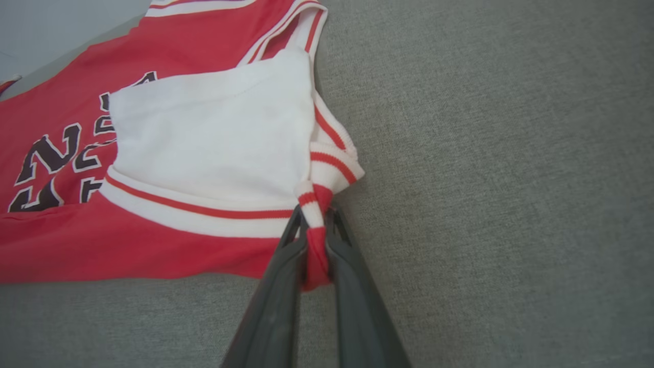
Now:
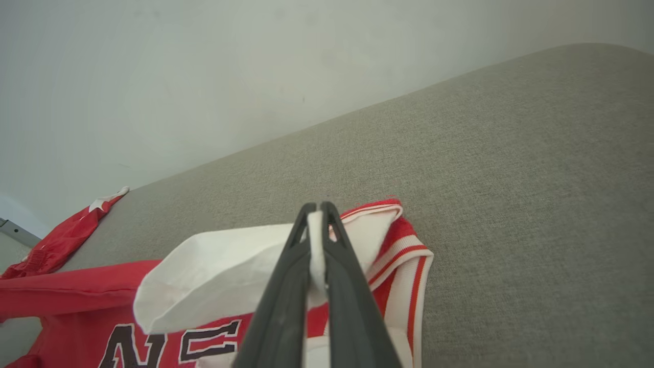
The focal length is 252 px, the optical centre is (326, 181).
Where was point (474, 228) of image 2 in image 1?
[373, 13]
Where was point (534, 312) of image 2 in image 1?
[413, 61]
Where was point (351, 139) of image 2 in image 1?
out of view
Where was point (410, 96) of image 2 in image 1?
out of view
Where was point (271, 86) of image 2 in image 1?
out of view
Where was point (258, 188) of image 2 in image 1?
hidden
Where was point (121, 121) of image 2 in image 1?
out of view
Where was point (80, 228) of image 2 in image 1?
out of view
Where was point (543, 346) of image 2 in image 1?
[416, 81]
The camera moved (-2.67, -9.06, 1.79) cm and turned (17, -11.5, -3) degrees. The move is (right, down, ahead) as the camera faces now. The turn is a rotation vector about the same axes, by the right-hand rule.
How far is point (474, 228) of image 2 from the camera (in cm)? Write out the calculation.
In image 1: (373, 13)
Lens distortion: small
With the camera's turn undone = (373, 13) rotated by (-17, 11.5, 3) degrees = (424, 103)
Shift in y = 103 - 228 = -125 px
Pixels from centre = 103 - 181 = -78 px
Depth = (focal length * move down - pixels from centre * move ahead) / shift = (252 * (-9.06) - (-78) * 1.79) / (-125) = (-2283.12 - (-139.62)) / (-125) = -2143.5 / (-125) = 17.1 cm
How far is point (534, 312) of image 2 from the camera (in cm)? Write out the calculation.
In image 1: (413, 61)
Lens distortion: too large to triangulate
Estimated depth: about 12.6 cm
